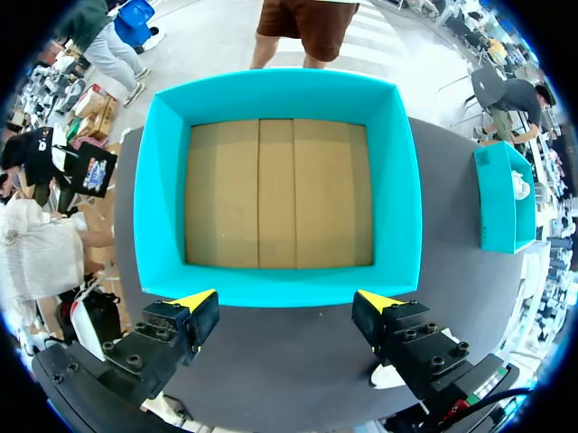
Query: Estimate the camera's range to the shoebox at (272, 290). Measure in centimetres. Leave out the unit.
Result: 23.0
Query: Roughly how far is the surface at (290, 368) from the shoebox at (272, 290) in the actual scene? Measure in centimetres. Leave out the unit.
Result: 26.9
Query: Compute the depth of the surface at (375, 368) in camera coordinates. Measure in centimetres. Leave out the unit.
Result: 33.9
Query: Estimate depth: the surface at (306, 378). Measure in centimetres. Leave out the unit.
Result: 33.8
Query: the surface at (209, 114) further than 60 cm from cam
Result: nope
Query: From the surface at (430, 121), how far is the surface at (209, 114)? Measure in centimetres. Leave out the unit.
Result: 170.6
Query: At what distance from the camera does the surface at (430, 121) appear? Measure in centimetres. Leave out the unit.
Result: 110.8
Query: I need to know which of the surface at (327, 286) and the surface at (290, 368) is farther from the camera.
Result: surface at (290, 368)
